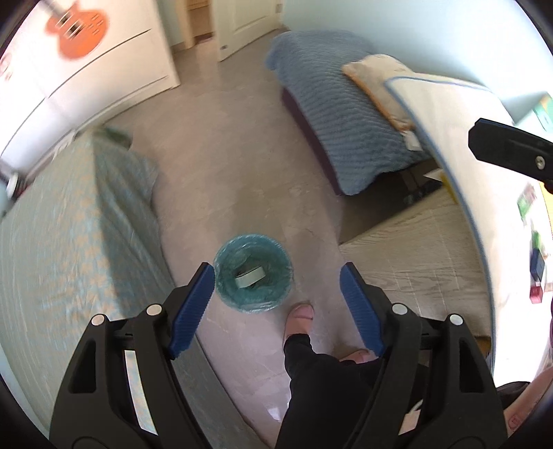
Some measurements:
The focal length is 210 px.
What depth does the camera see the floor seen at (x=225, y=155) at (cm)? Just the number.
99.4

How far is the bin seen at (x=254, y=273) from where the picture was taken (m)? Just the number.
0.790

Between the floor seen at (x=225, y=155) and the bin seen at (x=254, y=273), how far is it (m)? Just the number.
0.579

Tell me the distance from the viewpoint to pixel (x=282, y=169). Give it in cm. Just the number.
99.7

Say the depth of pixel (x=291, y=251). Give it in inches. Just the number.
35.4

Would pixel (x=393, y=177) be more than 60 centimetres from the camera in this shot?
Yes.

